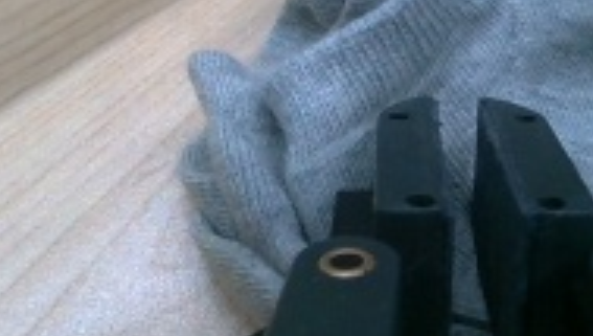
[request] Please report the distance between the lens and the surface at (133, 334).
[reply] 11.0 cm
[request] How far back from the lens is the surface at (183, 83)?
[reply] 13.5 cm
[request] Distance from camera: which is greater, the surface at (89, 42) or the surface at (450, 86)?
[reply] the surface at (89, 42)
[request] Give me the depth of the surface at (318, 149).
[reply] 9.6 cm
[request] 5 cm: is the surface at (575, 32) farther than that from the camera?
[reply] yes
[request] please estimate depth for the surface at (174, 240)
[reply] 11.8 cm
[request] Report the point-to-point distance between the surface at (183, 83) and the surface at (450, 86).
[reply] 5.6 cm
